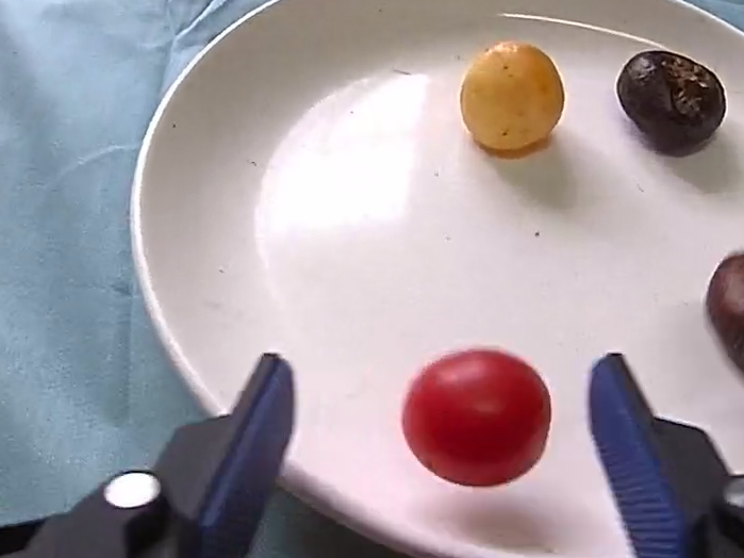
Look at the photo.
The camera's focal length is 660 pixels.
Input: Sweeping your eyes left to right across the picture, which one do you see second, the dark brown fruit at pixel (672,102) or the small yellow fruit at pixel (510,97)?
Output: the dark brown fruit
Input: A laser rangefinder at the camera fires one pulse that strikes both the red tomato at pixel (477,415) and the dark brown fruit at pixel (672,102). Does the reflection off the red tomato at pixel (477,415) come back later?
Output: no
Input: Comparing closeness to the camera, which of these claims is accurate: the dark brown fruit at pixel (672,102) is nearer or the red tomato at pixel (477,415) is nearer?
Output: the red tomato is nearer
Input: Turned a quarter turn counterclockwise, would the dark brown fruit at pixel (672,102) sit above the red tomato at pixel (477,415) in the picture?
Output: yes
Input: A scan reads the image's pixels row by row starting from the top. Which does it reach first, the red tomato at pixel (477,415) or the dark brown fruit at pixel (672,102)?
Output: the dark brown fruit
